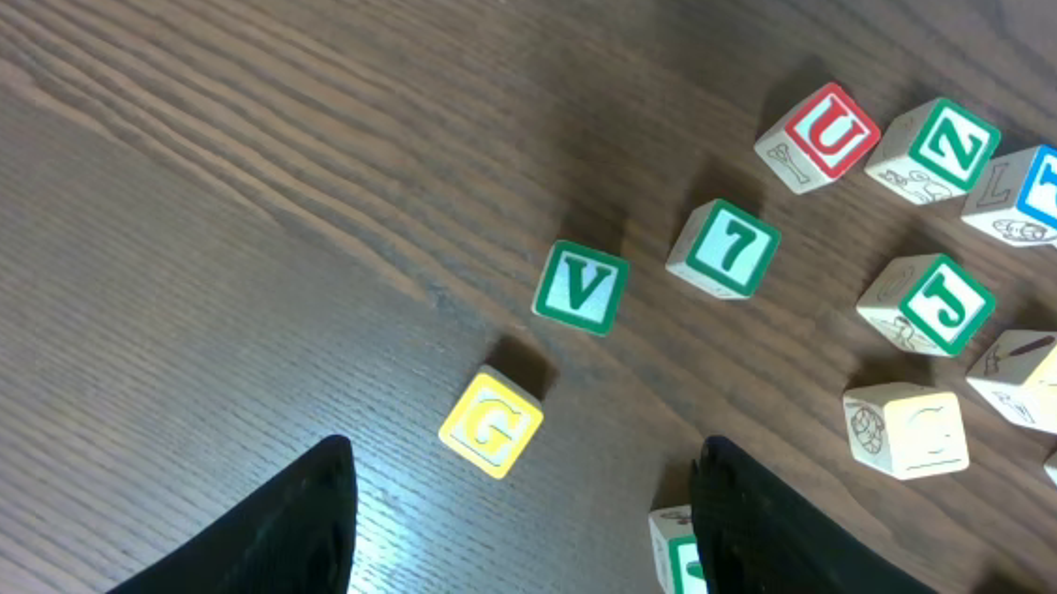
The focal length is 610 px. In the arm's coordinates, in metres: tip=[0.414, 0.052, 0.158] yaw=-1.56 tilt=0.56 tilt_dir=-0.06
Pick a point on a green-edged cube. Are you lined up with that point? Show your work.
Green-edged cube: pixel (583, 276)
Going straight down, the gripper lands at: (500, 383)
Gap right in the image ≈ 0.031 m
Gap up in the image ≈ 0.041 m
Image right, in the arm's axes = (cos(yaw), sin(yaw)) = (cos(-1.56), sin(-1.56)) = (0.011, -1.000)
Image up, in the arm's axes = (-sin(yaw), cos(yaw)) = (1.000, 0.011)
Move = gap right × image right + gap up × image up = 0.031 × (0.011, -1.000) + 0.041 × (1.000, 0.011) = (0.041, -0.031) m
Target = tip + move = (0.414, 0.052) + (0.041, -0.031) = (0.455, 0.021) m
Length of the move = √(0.041² + (-0.031)²) = 0.051 m
Lined up (within 0.02 m)? 0.051 ≥ 0.02, so no
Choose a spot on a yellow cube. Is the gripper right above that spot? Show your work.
Yellow cube: pixel (497, 416)
Going straight down, the gripper lands at: (500, 383)
Gap right in the image ≈ 0.000 m
Gap up in the image ≈ -0.013 m
Image right, in the arm's axes = (cos(yaw), sin(yaw)) = (cos(-1.56), sin(-1.56)) = (0.011, -1.000)
Image up, in the arm's axes = (-sin(yaw), cos(yaw)) = (1.000, 0.011)
Move = gap right × image right + gap up × image up = 0.000 × (0.011, -1.000) + (-0.013) × (1.000, 0.011) = (-0.013, 0.000) m
Target = tip + move = (0.414, 0.052) + (-0.013, 0.000) = (0.401, 0.052) m
Length of the move = √((-0.013)² + 0.000²) = 0.013 m
Lined up (within 0.02 m)? 0.013 < 0.02, so yes
